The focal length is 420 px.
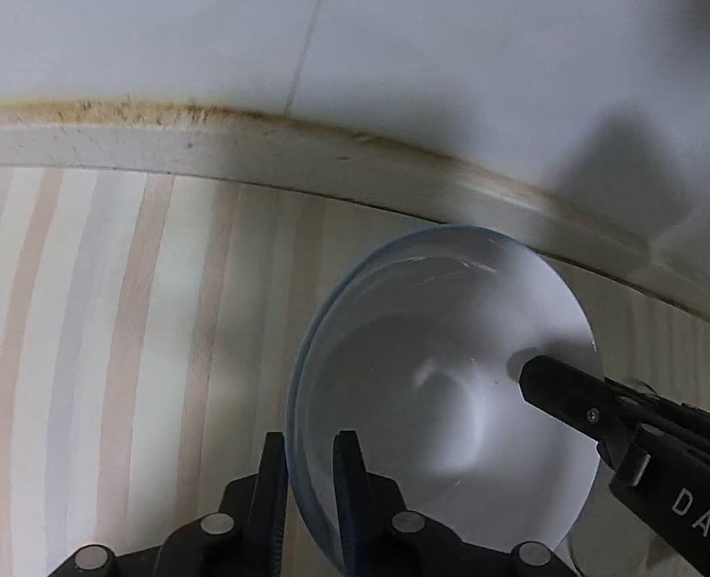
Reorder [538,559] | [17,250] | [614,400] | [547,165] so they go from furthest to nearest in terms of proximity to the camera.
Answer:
[547,165]
[17,250]
[614,400]
[538,559]

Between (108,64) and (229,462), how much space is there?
8.19 inches

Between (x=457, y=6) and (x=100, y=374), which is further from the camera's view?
(x=100, y=374)

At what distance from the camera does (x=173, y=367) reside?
7.42 inches

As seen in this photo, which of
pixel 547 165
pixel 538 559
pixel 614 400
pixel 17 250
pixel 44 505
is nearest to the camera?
pixel 538 559

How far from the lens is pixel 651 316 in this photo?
1.068 feet

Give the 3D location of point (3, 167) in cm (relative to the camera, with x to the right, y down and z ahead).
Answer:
(-21.5, -8.6, 18.1)

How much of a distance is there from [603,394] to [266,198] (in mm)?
194

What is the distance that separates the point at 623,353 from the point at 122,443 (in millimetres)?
371

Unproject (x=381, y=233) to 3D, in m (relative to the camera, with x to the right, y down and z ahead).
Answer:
(0.016, -0.033, 0.247)

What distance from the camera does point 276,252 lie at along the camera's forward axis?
0.730ft

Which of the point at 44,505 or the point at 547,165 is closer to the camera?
the point at 44,505

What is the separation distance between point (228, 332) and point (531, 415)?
150 millimetres

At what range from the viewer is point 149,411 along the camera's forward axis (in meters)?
0.178

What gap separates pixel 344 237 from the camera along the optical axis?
23.8 cm

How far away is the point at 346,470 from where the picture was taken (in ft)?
0.290

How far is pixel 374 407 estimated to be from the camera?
0.154 meters

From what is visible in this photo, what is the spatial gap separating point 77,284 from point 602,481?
386mm

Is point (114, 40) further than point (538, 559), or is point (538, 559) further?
point (114, 40)

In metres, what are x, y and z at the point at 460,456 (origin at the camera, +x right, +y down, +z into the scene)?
(0.047, 0.070, 0.161)

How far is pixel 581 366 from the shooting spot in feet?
0.473

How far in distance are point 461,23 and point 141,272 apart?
19.6 centimetres

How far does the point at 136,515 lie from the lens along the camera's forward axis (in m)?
0.161
